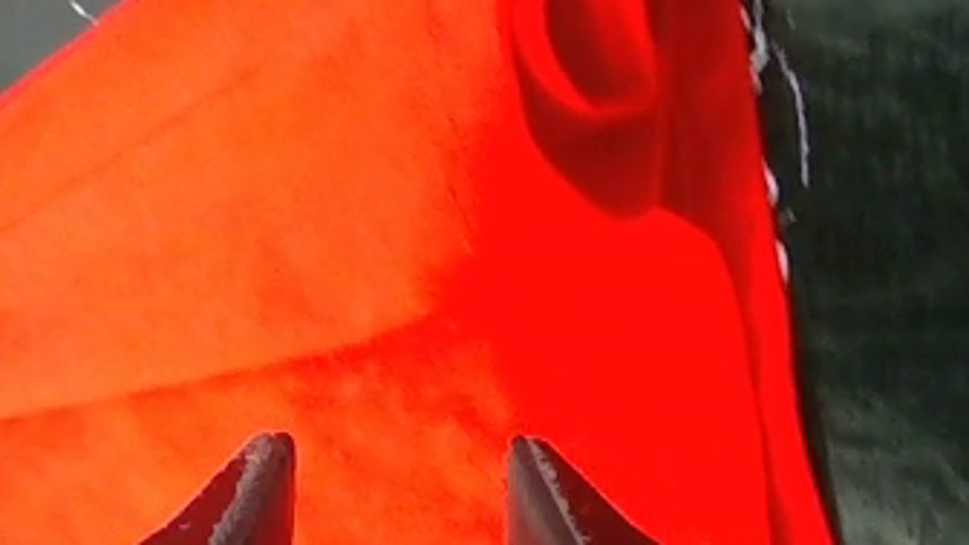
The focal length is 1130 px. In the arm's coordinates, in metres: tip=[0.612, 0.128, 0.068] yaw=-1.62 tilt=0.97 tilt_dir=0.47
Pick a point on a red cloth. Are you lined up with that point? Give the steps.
Red cloth: at (393, 185)
Where the gripper would land, going straight down: (571, 413)
Offset right in the image ≈ -0.018 m
Offset up in the image ≈ 0.037 m
Image right, in the arm's axes = (cos(yaw), sin(yaw)) = (cos(-1.62), sin(-1.62)) = (-0.049, -0.999)
Image up, in the arm's axes = (-sin(yaw), cos(yaw)) = (0.999, -0.049)
Move = offset right × image right + offset up × image up = -0.018 × (-0.049, -0.999) + 0.037 × (0.999, -0.049) = (0.038, 0.016) m
New position = tip + move = (0.612, 0.128) + (0.038, 0.016) = (0.650, 0.144) m
Distance to move = √(0.038² + 0.016²) = 0.041 m
Lined up (within 0.02 m)? 0.041 ≥ 0.02, so no
